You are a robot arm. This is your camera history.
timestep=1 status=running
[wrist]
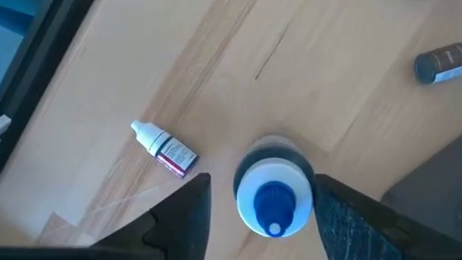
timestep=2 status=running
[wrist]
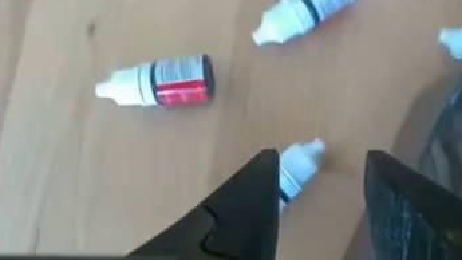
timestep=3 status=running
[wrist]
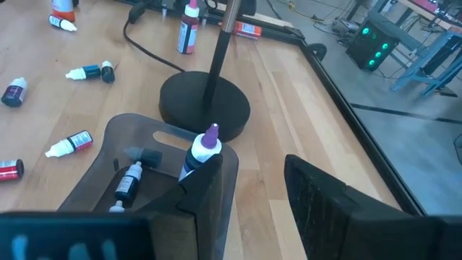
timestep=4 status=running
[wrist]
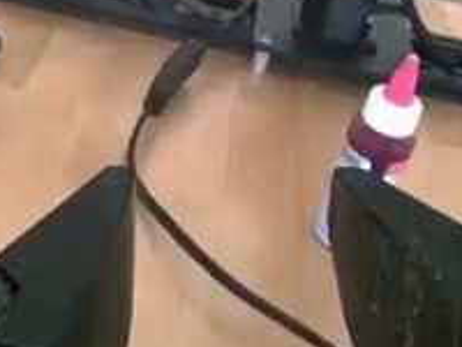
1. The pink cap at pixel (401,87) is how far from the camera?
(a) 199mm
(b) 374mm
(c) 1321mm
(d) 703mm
b
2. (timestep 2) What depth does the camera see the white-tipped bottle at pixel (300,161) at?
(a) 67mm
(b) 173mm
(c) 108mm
b
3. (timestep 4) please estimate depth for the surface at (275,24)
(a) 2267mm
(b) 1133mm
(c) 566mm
c
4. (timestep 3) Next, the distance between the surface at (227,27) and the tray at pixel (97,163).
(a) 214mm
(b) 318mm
a
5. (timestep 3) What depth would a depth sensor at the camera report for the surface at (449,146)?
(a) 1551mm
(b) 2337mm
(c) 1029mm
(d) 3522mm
b
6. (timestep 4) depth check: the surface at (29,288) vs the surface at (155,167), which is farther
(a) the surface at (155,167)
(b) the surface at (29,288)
a
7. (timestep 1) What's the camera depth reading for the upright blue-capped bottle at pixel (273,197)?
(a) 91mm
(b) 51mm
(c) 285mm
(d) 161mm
a
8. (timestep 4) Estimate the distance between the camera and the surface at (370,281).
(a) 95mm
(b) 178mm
a
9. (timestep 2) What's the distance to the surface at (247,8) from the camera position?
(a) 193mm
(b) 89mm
a
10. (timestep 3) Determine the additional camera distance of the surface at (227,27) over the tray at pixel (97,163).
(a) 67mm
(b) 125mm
a
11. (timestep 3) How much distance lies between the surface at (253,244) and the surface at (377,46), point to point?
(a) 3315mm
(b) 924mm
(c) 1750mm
a
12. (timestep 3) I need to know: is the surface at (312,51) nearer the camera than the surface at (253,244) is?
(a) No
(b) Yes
a
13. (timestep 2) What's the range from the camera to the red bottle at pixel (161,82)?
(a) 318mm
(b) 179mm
b
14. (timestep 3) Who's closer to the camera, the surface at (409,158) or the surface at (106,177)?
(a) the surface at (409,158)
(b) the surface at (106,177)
b
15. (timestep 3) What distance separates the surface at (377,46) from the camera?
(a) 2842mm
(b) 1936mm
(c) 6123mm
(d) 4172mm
a
